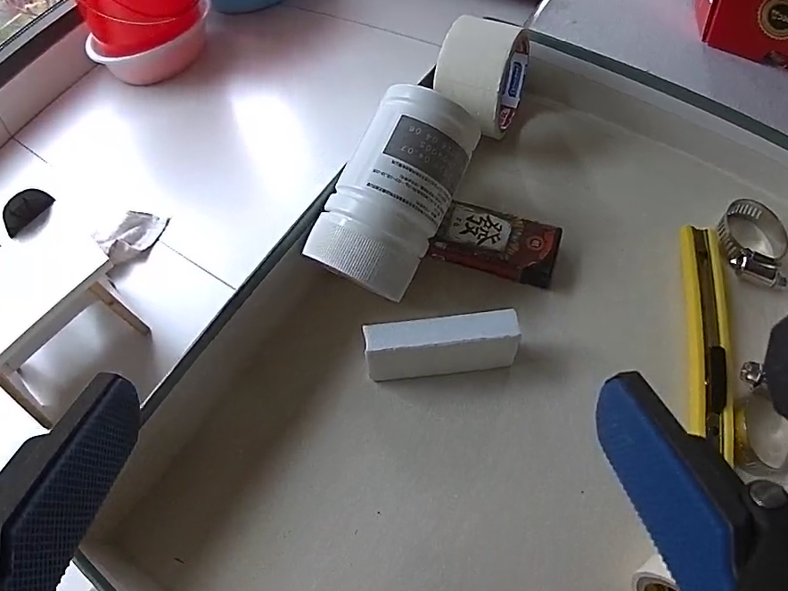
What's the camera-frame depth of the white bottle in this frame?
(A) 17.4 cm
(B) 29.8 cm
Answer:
A
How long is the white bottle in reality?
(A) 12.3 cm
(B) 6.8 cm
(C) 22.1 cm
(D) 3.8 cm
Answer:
B
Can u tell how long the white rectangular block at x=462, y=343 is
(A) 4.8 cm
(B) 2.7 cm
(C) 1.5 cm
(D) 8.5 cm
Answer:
A
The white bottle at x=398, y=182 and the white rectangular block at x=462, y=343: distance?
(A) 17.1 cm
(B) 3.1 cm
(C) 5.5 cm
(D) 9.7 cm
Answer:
C
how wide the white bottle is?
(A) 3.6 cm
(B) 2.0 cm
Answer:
A
